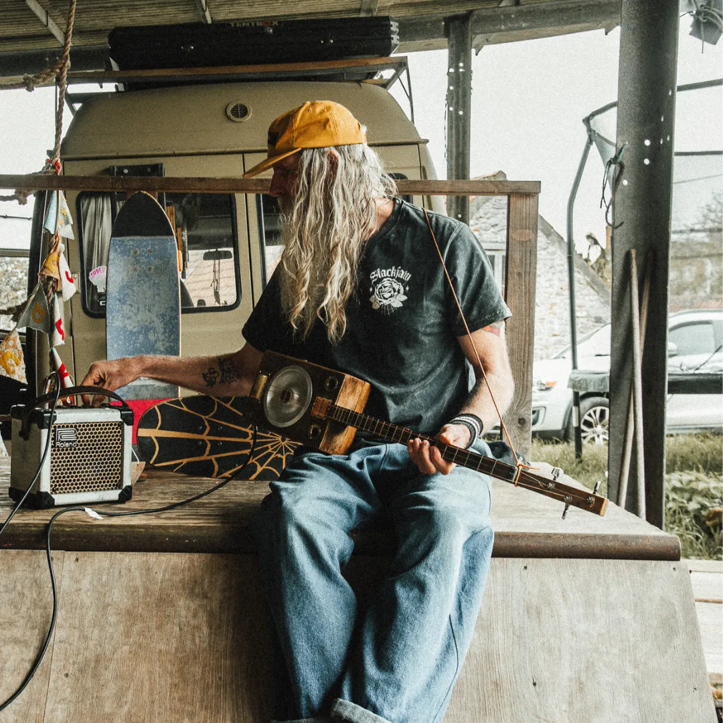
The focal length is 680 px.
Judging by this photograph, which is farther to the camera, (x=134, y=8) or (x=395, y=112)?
(x=134, y=8)

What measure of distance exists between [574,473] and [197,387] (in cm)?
491

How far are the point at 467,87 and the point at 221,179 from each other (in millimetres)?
4038

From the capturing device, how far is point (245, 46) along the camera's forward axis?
459 cm

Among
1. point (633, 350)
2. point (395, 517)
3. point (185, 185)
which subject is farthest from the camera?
point (633, 350)

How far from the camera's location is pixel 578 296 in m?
13.1

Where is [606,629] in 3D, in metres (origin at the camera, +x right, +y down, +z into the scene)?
(0.60, 0.66, 1.68)

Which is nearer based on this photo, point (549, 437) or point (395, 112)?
point (395, 112)

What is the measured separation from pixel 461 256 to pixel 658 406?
5.57ft

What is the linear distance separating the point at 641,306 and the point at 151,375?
2.23 m

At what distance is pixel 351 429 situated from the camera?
6.31ft

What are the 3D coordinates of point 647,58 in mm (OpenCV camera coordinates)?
(1295, -1371, 3100)

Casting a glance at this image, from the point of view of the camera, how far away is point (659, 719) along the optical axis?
1622 millimetres

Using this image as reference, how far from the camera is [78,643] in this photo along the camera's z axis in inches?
67.1

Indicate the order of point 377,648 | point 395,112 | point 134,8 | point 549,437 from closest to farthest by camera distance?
point 377,648, point 395,112, point 134,8, point 549,437

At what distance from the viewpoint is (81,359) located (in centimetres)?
447

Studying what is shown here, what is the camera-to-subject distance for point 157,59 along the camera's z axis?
15.4ft

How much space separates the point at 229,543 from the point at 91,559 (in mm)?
362

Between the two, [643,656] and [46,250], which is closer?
[643,656]

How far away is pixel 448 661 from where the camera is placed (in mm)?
1481

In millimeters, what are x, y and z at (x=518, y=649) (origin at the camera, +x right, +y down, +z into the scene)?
(386, 708, 1686)

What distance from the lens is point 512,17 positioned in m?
5.77

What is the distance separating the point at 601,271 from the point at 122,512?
43.5 ft
